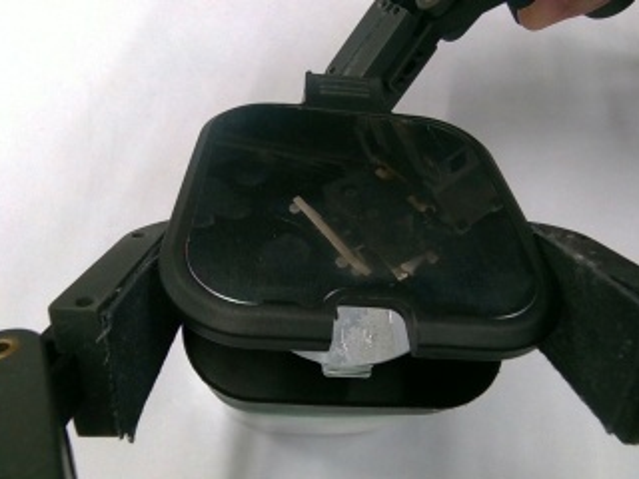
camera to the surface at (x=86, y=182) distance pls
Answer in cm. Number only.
20.2
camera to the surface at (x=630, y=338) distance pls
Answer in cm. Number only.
7.1
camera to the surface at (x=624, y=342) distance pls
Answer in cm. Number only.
7.2
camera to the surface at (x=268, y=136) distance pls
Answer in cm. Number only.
9.6
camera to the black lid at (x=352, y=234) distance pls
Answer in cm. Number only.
8.4
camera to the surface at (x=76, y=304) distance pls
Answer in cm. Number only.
6.8
